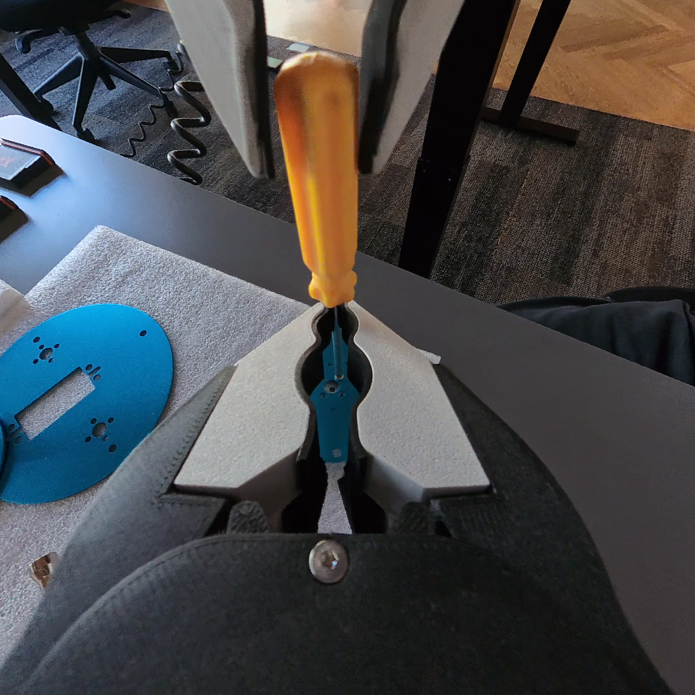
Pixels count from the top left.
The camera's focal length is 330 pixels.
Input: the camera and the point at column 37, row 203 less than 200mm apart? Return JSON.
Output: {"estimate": false}
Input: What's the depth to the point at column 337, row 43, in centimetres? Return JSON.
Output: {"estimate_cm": 172.2}
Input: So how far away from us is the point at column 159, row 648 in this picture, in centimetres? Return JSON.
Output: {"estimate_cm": 4.3}
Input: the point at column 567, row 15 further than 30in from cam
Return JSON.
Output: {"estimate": true}
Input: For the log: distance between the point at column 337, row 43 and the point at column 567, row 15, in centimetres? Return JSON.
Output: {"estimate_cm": 127.6}
